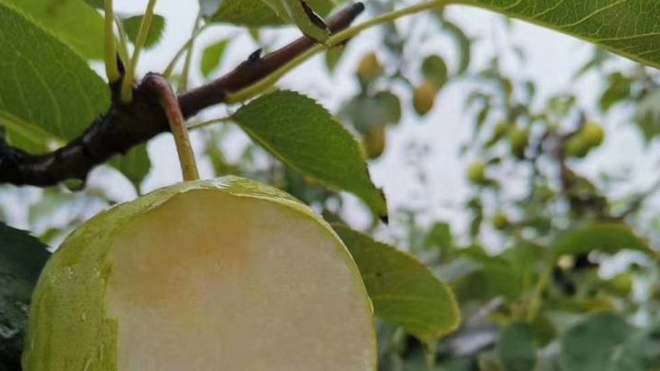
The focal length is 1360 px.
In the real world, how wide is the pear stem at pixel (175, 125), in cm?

Approximately 0.3 centimetres

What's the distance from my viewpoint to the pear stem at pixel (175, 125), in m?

Approximately 0.271 metres

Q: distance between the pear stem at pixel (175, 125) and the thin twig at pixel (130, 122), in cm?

Approximately 2.2 centimetres

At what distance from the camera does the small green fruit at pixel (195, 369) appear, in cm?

Approximately 26.0 centimetres

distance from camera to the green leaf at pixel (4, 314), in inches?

Approximately 11.2 inches

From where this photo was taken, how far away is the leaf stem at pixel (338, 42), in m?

Approximately 0.276 metres

